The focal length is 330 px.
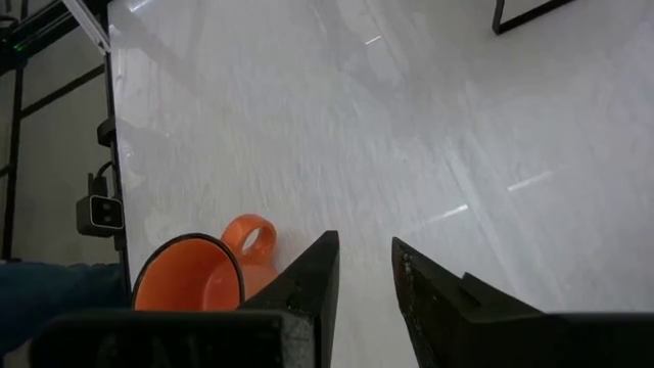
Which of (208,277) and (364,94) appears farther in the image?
(364,94)

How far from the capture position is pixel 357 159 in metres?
0.365

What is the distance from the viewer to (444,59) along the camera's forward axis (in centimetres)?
36.6

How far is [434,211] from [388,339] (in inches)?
5.08

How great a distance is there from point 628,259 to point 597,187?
0.062 meters

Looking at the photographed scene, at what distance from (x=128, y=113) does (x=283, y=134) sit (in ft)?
0.899

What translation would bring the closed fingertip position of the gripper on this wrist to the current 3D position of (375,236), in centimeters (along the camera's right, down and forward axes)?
(3.7, 3.3, 22.7)

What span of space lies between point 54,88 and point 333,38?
8.180ft

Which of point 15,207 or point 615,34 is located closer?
point 615,34

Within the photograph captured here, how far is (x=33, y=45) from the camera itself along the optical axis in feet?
2.086

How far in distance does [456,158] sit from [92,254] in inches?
72.16

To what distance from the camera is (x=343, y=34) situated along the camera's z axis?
1.376 ft

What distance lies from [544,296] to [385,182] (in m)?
0.172

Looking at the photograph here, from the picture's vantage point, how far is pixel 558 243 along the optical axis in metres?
0.284

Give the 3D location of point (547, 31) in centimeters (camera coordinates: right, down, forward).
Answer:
(22.6, -16.1, 33.9)

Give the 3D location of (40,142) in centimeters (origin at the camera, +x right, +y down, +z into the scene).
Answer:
(-176.1, -26.7, 199.8)

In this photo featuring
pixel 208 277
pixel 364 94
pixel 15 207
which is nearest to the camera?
pixel 208 277

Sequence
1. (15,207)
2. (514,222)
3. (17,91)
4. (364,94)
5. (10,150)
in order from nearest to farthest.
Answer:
(514,222) → (364,94) → (15,207) → (10,150) → (17,91)

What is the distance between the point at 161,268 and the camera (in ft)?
0.981

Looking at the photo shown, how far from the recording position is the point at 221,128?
439 mm

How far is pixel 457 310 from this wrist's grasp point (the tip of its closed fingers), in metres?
0.051

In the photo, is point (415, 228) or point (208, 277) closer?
point (415, 228)

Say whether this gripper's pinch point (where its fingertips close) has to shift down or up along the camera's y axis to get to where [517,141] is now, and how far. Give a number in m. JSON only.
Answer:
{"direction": "up", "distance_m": 0.062}

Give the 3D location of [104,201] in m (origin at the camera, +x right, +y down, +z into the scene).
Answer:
(-0.292, 0.020, 0.428)

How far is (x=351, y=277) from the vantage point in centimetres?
33.2

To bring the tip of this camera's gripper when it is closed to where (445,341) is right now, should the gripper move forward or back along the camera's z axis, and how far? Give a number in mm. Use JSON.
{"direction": "back", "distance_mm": 43}

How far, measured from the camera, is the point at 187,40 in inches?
20.01
